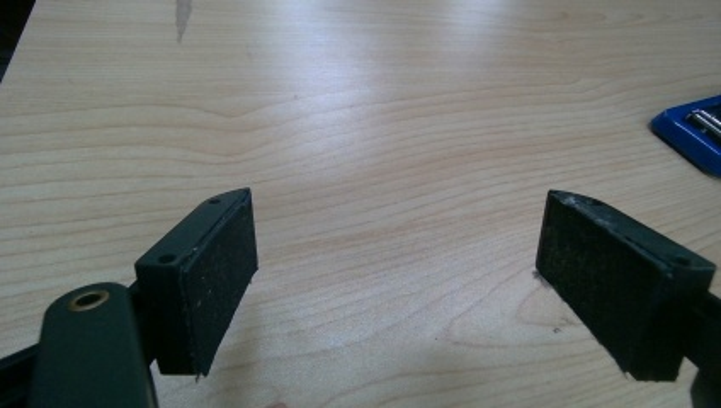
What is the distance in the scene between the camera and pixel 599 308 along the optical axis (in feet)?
0.257

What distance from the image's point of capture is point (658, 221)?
16.8 centimetres

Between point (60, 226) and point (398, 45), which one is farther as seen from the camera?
point (398, 45)

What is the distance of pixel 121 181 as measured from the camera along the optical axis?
0.135 meters

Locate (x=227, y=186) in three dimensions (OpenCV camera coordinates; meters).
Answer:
(-0.051, -0.007, 0.142)

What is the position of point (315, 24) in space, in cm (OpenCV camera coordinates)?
(-2.8, -11.3, 23.1)

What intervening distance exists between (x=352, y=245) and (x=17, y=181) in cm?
12.0

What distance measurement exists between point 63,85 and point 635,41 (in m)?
0.389

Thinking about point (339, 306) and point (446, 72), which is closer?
point (339, 306)

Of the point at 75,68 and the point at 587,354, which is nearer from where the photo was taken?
the point at 587,354

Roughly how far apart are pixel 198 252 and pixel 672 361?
0.291 feet

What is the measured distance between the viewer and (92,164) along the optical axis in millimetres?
138

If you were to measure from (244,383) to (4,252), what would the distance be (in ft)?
0.279

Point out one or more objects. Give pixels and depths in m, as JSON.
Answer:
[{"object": "stapler", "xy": [692, 128], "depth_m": 0.198}]

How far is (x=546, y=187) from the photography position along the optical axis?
170 millimetres

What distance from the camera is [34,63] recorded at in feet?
0.550

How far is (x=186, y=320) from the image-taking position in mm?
64

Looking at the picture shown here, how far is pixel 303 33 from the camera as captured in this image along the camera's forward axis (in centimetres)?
22.2
